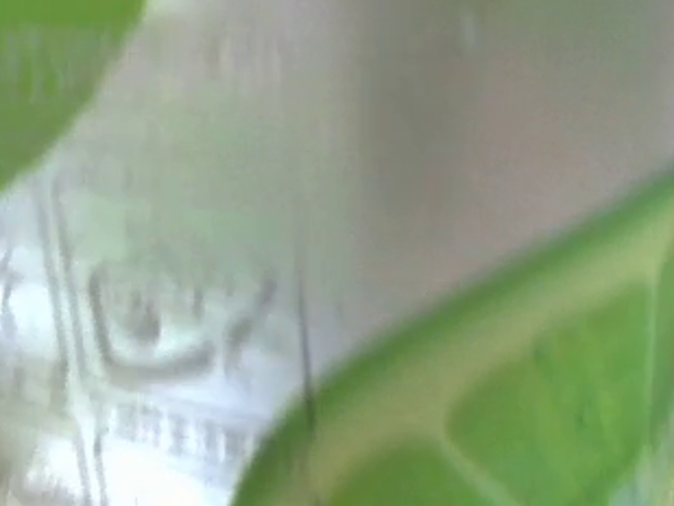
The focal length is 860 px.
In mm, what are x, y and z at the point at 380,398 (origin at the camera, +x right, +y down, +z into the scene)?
(2, 7, 43)

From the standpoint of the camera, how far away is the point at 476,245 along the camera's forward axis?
0.041 m

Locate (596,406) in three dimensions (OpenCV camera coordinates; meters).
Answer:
(0.014, 0.008, 0.046)

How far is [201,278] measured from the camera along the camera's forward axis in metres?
0.044

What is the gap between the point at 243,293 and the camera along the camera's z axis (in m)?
0.043

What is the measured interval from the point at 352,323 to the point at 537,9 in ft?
0.056

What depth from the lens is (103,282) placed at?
48 mm

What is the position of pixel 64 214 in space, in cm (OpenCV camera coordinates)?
(-1.5, -0.2, 4.7)

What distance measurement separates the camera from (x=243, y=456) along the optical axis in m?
0.047

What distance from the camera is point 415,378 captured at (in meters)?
0.043

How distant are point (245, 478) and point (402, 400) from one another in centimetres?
1.0

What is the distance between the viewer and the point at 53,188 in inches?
1.84

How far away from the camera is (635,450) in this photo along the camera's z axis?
0.049 meters

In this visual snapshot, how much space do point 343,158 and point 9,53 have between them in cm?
2.0

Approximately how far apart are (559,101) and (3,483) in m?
0.045

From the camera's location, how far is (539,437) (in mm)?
45
